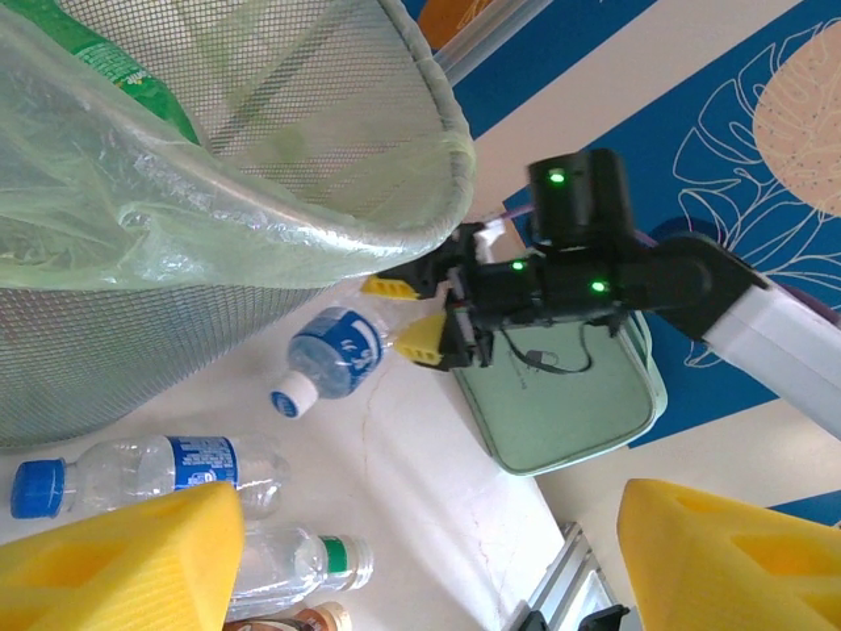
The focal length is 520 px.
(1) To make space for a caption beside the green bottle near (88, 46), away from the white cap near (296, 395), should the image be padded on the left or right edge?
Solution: left
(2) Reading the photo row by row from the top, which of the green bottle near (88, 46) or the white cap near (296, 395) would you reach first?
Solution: the green bottle
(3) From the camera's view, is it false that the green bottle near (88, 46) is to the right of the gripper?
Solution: yes
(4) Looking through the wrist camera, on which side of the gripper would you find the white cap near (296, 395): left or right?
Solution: left
